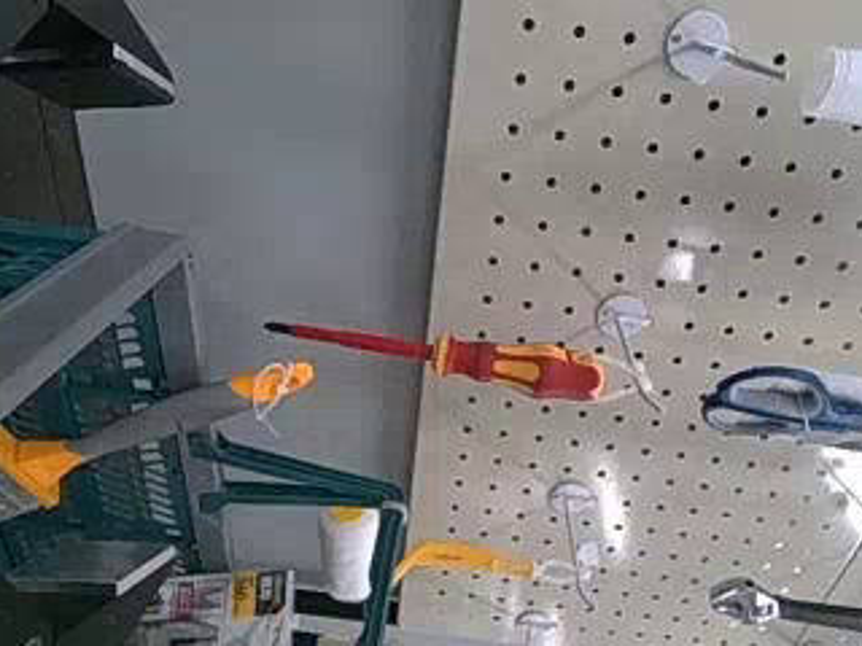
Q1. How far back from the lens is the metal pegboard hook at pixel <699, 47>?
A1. 328 millimetres

